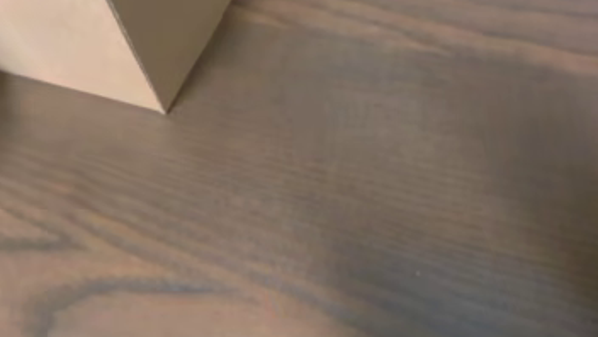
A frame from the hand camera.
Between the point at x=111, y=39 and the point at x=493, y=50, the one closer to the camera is the point at x=111, y=39.
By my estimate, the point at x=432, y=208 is two hundred eighty-nine millimetres from the camera.
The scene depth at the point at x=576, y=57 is three hundred thirty-one millimetres.
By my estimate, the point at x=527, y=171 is two hundred ninety-six millimetres from the camera.
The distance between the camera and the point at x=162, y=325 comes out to two hundred sixty-nine millimetres.
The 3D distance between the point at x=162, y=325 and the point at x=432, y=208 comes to one hundred fifty millimetres.
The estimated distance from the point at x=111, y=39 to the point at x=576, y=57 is two hundred sixty-three millimetres.
